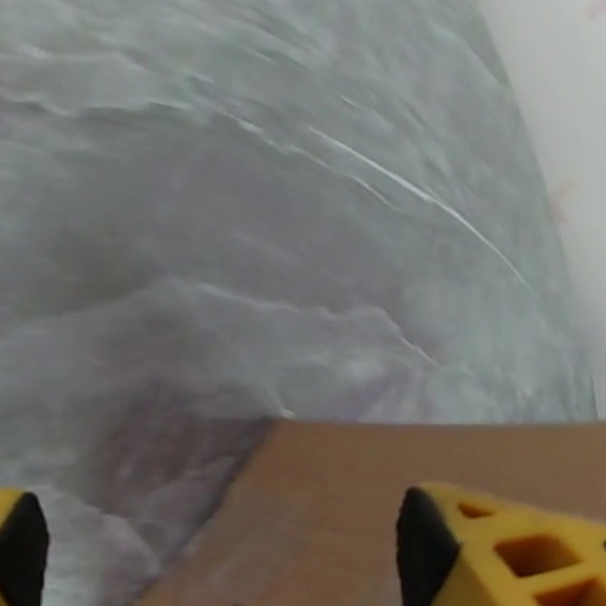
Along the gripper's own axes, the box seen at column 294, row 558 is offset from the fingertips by 2.2 centimeters to the right, 11.0 centimeters down and 5.5 centimeters forward.
